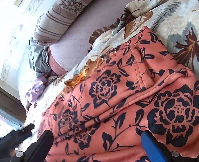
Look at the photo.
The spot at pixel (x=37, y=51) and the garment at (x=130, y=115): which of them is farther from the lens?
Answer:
the spot at pixel (x=37, y=51)
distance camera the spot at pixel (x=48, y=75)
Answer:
69.1 cm
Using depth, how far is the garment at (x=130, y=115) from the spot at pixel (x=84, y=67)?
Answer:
25.4 cm
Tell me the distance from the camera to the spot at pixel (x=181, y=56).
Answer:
14.1 cm
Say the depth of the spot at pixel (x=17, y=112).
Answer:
102.9 cm
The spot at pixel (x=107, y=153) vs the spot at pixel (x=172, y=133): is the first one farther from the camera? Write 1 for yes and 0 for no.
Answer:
1
